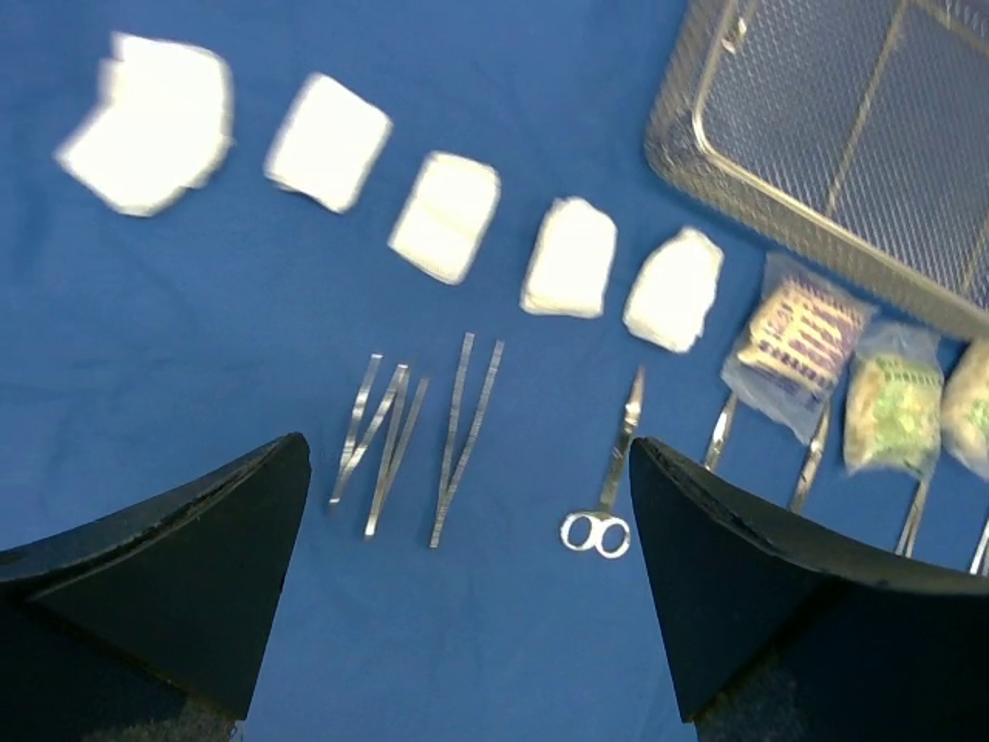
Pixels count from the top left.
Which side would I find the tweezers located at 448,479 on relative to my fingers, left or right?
left
